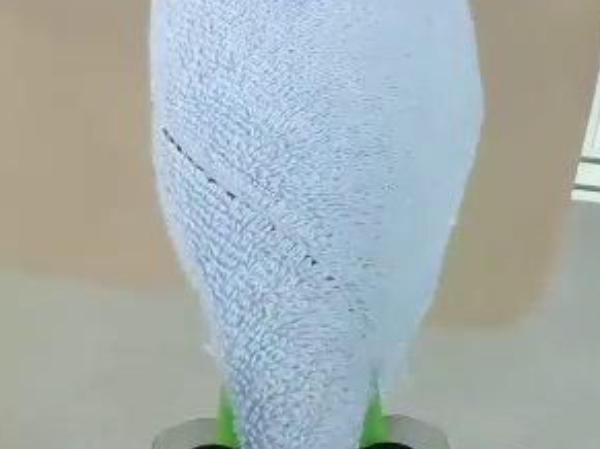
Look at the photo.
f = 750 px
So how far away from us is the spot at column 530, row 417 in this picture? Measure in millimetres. approx. 1817 mm
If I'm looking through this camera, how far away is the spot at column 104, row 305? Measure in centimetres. approx. 177 cm
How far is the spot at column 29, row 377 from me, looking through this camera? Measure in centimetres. approx. 194 cm
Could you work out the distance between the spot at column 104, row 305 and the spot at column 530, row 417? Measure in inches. approx. 44 in
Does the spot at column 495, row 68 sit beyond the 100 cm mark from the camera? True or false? false
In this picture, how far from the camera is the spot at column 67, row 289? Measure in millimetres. approx. 1757 mm
